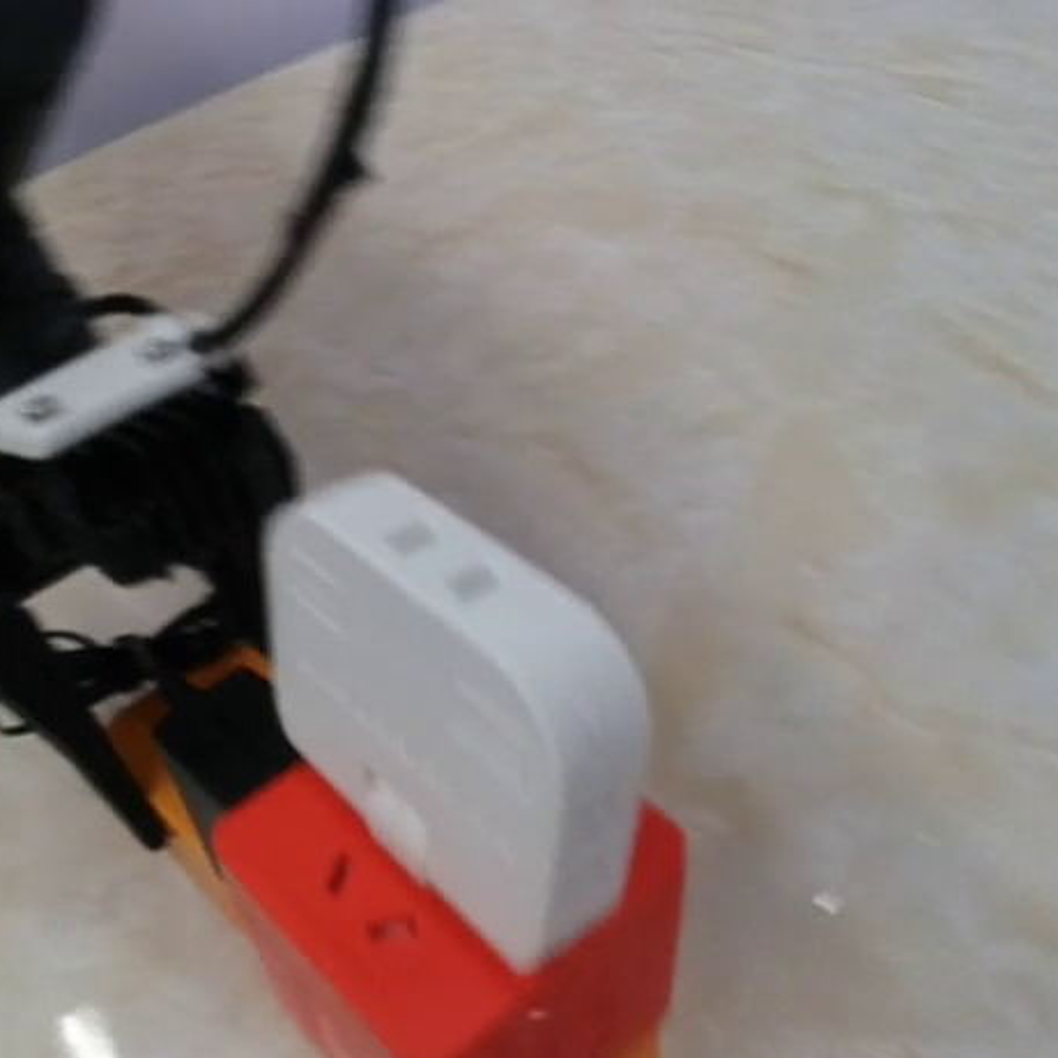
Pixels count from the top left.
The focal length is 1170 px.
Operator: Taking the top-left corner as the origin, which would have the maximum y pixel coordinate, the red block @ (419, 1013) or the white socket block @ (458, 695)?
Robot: The red block.
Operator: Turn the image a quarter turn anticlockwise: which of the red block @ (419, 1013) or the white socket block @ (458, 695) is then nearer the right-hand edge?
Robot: The red block.
